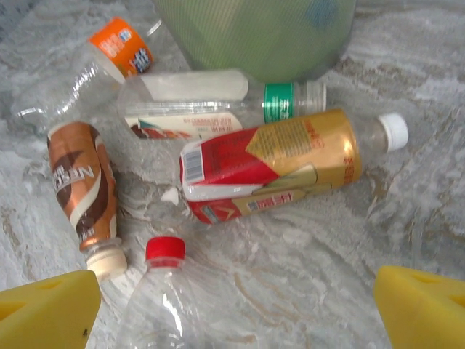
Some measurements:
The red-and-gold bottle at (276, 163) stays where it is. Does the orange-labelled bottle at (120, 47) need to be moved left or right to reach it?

right

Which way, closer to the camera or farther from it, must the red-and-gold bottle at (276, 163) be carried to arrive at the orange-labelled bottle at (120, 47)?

farther

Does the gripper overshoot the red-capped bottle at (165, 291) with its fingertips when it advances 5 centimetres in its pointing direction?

No

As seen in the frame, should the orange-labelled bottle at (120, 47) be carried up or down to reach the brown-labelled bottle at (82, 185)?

down

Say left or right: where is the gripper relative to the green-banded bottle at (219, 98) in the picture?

right

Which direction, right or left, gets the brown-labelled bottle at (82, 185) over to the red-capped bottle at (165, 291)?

right

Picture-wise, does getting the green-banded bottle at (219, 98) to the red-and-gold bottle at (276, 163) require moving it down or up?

down

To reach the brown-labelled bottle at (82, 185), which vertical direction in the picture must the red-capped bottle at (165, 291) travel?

up

